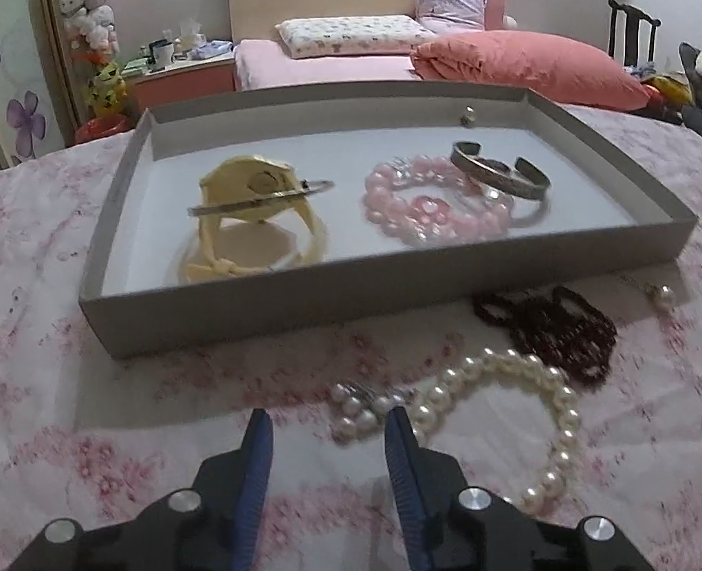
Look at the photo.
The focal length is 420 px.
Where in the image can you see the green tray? I don't see the green tray anywhere in the frame.
